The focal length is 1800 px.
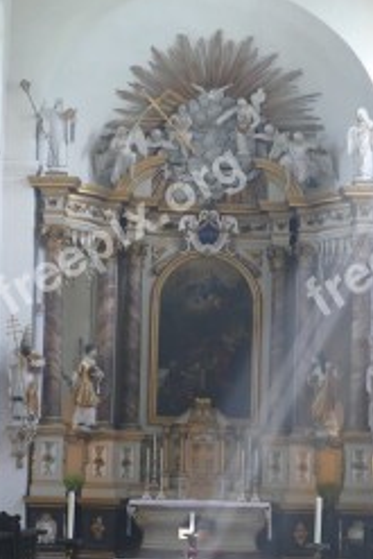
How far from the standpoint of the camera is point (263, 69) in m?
28.4

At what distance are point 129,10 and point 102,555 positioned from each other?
327 inches

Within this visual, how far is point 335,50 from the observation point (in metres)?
27.2

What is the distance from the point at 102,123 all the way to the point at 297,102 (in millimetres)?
3085

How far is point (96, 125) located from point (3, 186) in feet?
7.63

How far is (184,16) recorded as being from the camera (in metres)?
28.2

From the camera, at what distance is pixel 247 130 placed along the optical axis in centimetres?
2832

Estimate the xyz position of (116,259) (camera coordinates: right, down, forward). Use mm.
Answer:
(-1078, -313, 27707)

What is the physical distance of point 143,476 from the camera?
88.4ft

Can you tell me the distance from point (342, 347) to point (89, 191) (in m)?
4.48

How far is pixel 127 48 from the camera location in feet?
93.2

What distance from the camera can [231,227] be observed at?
28189mm

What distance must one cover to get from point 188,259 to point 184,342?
4.32 ft

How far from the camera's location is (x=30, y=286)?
26.6 m

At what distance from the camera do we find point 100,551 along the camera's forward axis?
26083 mm

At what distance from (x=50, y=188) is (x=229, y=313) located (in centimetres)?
360

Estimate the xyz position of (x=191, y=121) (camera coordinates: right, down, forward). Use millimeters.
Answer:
(71, -2486, 28336)

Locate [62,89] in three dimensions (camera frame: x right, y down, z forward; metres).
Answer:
(-1.91, -2.92, 27.76)
